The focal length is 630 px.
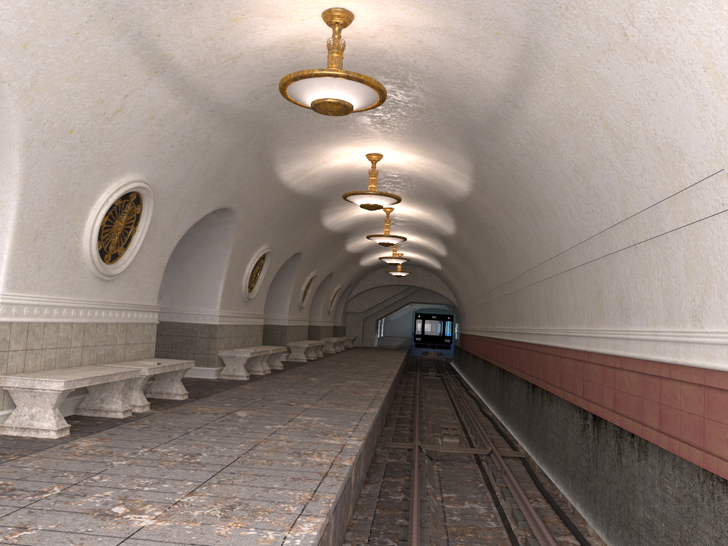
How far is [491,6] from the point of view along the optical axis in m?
5.01

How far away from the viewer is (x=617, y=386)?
6188 mm

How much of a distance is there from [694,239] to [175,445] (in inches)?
173

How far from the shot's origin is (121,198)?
7.52 m

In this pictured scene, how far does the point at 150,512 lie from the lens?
3571mm

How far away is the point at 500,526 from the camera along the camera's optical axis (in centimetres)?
742

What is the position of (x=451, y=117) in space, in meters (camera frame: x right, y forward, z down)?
(1.10, 7.92, -1.95)

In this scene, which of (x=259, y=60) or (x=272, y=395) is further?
(x=272, y=395)

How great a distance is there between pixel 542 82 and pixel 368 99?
155 cm

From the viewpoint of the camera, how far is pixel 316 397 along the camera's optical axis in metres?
9.49

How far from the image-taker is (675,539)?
16.1 feet

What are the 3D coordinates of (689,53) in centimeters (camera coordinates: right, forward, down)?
(187, 363, -126)

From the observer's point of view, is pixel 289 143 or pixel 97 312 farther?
pixel 289 143

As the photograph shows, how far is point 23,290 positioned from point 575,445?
21.6ft

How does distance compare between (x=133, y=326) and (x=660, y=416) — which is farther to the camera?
(x=133, y=326)

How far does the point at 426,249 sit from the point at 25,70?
17914 mm

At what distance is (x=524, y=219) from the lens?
9.27 meters

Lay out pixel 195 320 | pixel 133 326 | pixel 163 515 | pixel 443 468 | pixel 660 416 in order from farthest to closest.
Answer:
pixel 195 320 > pixel 443 468 > pixel 133 326 > pixel 660 416 > pixel 163 515

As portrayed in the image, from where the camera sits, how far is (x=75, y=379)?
5599mm

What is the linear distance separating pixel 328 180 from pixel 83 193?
20.1 ft

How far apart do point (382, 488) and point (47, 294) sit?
4781mm

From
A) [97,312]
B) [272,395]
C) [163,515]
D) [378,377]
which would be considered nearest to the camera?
[163,515]

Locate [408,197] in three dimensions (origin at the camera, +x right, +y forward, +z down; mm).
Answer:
(979, 13897, -1669)
